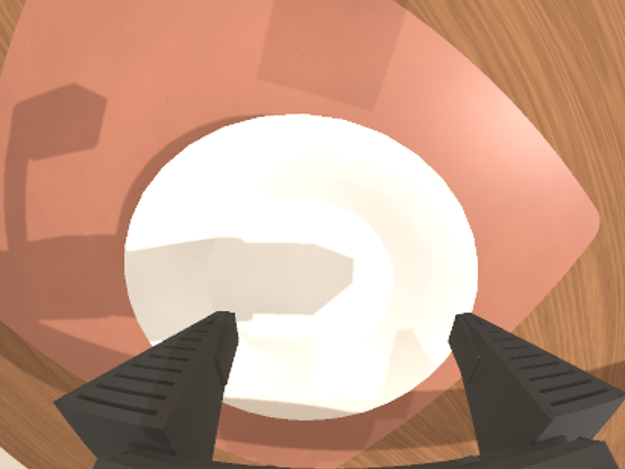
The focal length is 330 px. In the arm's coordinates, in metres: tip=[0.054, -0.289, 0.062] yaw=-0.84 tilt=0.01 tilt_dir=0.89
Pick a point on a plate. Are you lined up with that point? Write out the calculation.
Plate: pixel (305, 261)
Where the gripper would land: (340, 262)
Offset right in the image ≈ -0.015 m
Offset up in the image ≈ 0.000 m
Image right, in the arm's axes = (cos(yaw), sin(yaw)) = (cos(-0.84), sin(-0.84)) = (0.667, -0.745)
Image up, in the arm's axes = (-sin(yaw), cos(yaw)) = (0.745, 0.667)
Move = offset right × image right + offset up × image up = -0.015 × (0.667, -0.745) + 0.000 × (0.745, 0.667) = (-0.010, 0.011) m
New position = tip + move = (0.054, -0.289) + (-0.010, 0.011) = (0.044, -0.278) m
Length of the move = √((-0.010)² + 0.011²) = 0.015 m
Lined up (within 0.02 m)? 0.015 < 0.02, so yes
